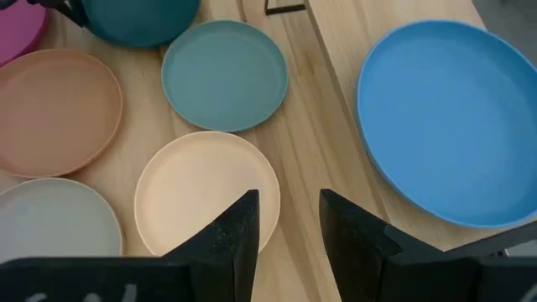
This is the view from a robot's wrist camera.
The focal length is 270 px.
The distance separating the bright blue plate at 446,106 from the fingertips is 220 millimeters.
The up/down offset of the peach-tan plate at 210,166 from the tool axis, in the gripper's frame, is 99 millimeters down.
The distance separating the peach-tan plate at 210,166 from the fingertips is 289 millimeters.
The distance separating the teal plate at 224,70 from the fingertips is 362 millimeters.
